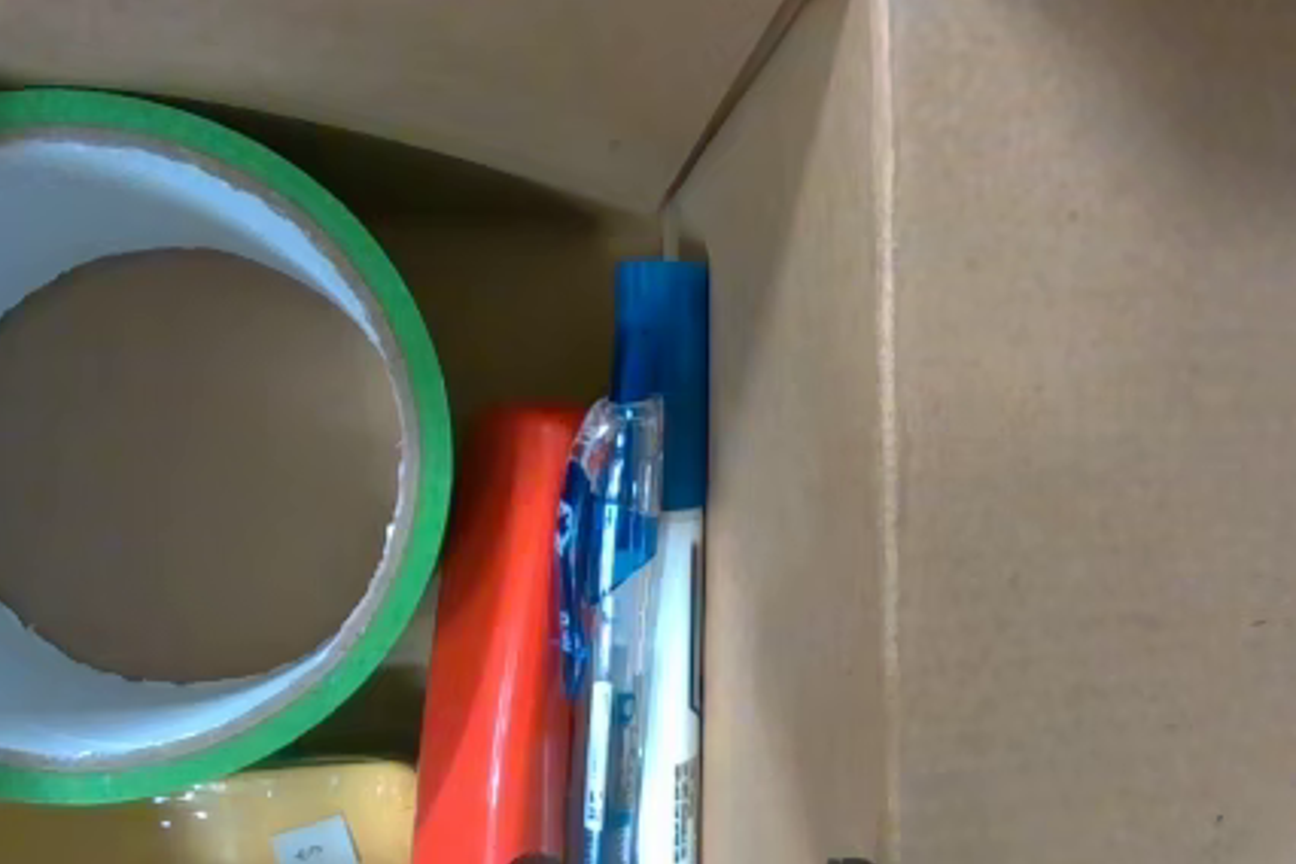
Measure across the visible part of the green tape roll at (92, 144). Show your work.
Actual size ≈ 8.9 cm
Edge pixels: (91, 92), (91, 801)
Size in the image = 801 - 92 = 709 px
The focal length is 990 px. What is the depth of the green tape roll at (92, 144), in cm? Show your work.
Depth = focal length * actual size / size in the image = 990 * 8.9 / 709 = 12.4 cm
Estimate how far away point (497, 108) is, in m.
0.133
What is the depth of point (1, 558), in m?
0.165
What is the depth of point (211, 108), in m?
0.130
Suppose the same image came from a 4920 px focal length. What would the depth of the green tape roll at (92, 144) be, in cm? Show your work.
Depth = focal length * actual size / size in the image = 4920 * 8.9 / 709 = 61.8 cm
